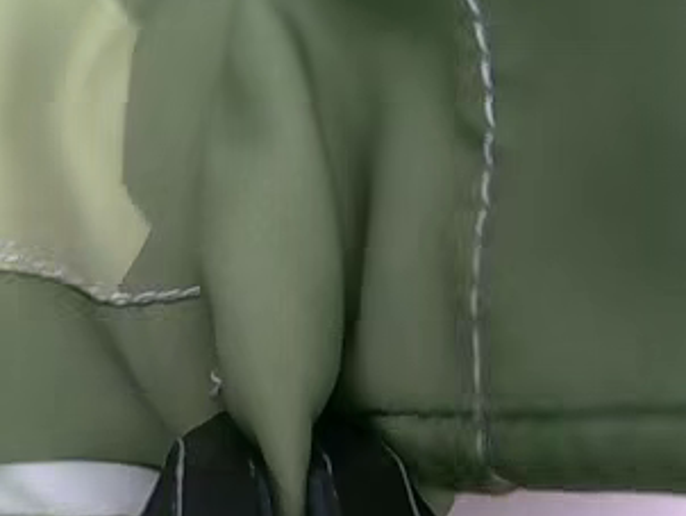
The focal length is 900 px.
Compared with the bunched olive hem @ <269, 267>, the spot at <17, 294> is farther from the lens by 24 mm.
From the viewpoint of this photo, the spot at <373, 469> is 71 mm away.
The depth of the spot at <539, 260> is 80 mm.
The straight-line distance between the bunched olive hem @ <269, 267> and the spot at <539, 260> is 23 mm.
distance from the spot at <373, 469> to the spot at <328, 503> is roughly 5 mm
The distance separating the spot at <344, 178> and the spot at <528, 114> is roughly 17 mm.
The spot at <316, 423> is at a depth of 75 mm.
